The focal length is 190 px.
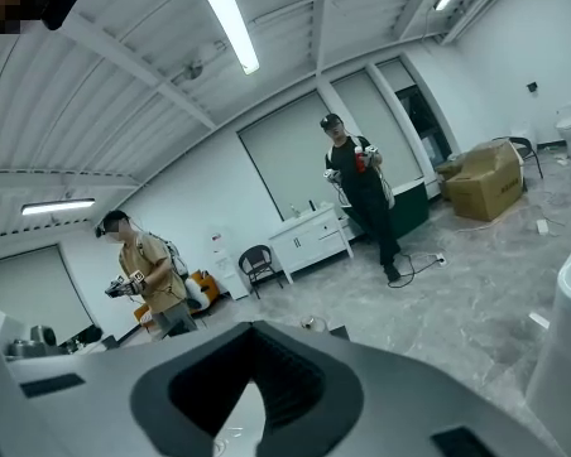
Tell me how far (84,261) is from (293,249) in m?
4.541

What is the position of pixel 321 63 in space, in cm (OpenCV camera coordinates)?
(64.3, -250.8, 243.0)

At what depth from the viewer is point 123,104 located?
1423 mm

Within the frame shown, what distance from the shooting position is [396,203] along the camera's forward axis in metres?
2.407

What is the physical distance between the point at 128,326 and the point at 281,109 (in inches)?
222.13

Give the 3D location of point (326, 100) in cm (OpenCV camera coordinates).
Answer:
(75.1, -214.3, 290.4)

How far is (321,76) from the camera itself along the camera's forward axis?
2.808 metres

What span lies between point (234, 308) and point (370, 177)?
2529 millimetres

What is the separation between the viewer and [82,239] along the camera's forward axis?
2.916m

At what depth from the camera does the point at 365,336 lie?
1.275 m

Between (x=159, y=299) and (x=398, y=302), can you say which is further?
(x=398, y=302)

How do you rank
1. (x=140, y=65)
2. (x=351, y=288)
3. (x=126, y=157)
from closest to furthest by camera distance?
(x=140, y=65), (x=351, y=288), (x=126, y=157)

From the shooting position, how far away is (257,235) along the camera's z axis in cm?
323.3

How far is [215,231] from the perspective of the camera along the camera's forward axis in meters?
3.234

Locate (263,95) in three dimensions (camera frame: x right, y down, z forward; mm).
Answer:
(-284, -2093, 2640)

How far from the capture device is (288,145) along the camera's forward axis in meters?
3.097

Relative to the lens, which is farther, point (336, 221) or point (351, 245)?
point (351, 245)

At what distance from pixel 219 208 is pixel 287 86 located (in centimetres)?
232.8

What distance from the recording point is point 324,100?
2965 mm

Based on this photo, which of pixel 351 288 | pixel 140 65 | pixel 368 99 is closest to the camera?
pixel 140 65

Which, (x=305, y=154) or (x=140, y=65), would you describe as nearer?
(x=140, y=65)

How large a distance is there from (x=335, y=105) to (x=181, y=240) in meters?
3.651

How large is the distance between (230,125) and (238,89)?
0.709 m
